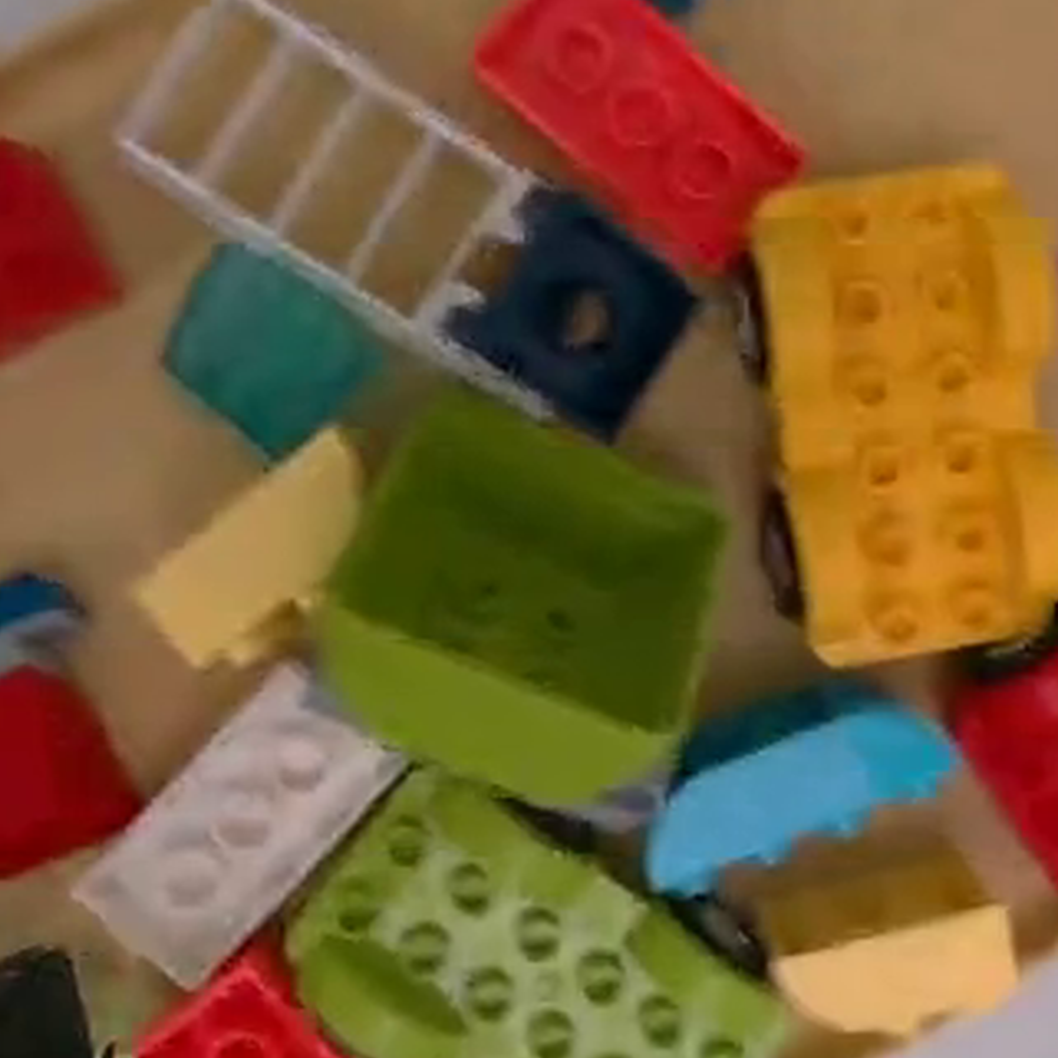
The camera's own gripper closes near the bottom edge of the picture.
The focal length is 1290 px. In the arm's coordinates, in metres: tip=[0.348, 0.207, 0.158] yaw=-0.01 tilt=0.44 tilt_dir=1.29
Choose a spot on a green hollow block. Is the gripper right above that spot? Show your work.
Green hollow block: at (525, 585)
Going straight down, the gripper lands at: (632, 731)
Gap right in the image ≈ -0.018 m
Gap up in the image ≈ 0.022 m
Image right, in the arm's axes = (cos(yaw), sin(yaw)) = (cos(-0.01), sin(-0.01)) = (1.000, -0.010)
Image up, in the arm's axes = (-sin(yaw), cos(yaw)) = (0.010, 1.000)
Move = gap right × image right + gap up × image up = -0.018 × (1.000, -0.010) + 0.022 × (0.010, 1.000) = (-0.018, 0.022) m
New position = tip + move = (0.348, 0.207) + (-0.018, 0.022) = (0.330, 0.229) m
Length of the move = √((-0.018)² + 0.022²) = 0.028 m
Lined up (within 0.02 m)? 0.028 ≥ 0.02, so no
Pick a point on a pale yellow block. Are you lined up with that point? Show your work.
Pale yellow block: at (891, 947)
Going straight down, the gripper lands at: (632, 731)
Gap right in the image ≈ 0.053 m
Gap up in the image ≈ -0.051 m
Image right, in the arm's axes = (cos(yaw), sin(yaw)) = (cos(-0.01), sin(-0.01)) = (1.000, -0.010)
Image up, in the arm's axes = (-sin(yaw), cos(yaw)) = (0.010, 1.000)
Move = gap right × image right + gap up × image up = 0.053 × (1.000, -0.010) + (-0.051) × (0.010, 1.000) = (0.052, -0.052) m
New position = tip + move = (0.348, 0.207) + (0.052, -0.052) = (0.400, 0.155) m
Length of the move = √(0.052² + (-0.052)²) = 0.074 m
Lined up (within 0.02 m)? 0.074 ≥ 0.02, so no
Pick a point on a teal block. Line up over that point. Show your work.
Teal block: at (802, 776)
Going straight down, the gripper lands at: (632, 731)
Gap right in the image ≈ 0.035 m
Gap up in the image ≈ -0.017 m
Image right, in the arm's axes = (cos(yaw), sin(yaw)) = (cos(-0.01), sin(-0.01)) = (1.000, -0.010)
Image up, in the arm's axes = (-sin(yaw), cos(yaw)) = (0.010, 1.000)
Move = gap right × image right + gap up × image up = 0.035 × (1.000, -0.010) + (-0.017) × (0.010, 1.000) = (0.035, -0.017) m
New position = tip + move = (0.348, 0.207) + (0.035, -0.017) = (0.383, 0.190) m
Length of the move = √(0.035² + (-0.017)²) = 0.039 m
Lined up before the move (within 0.02 m)? 0.039 ≥ 0.02, so no
